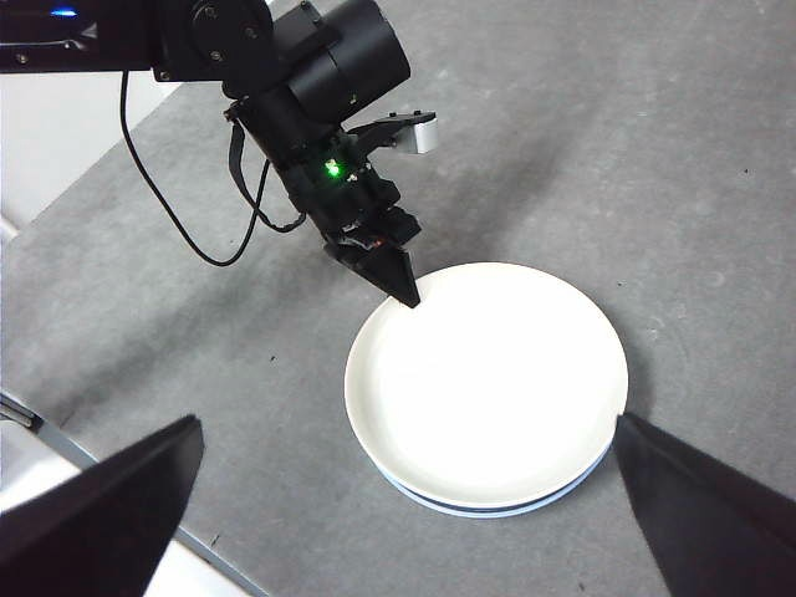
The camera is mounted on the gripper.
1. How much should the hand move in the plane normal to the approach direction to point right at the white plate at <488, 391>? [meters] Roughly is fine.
0.06 m to the right, 0.15 m down
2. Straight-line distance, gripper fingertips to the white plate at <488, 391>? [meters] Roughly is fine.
approximately 0.31 m
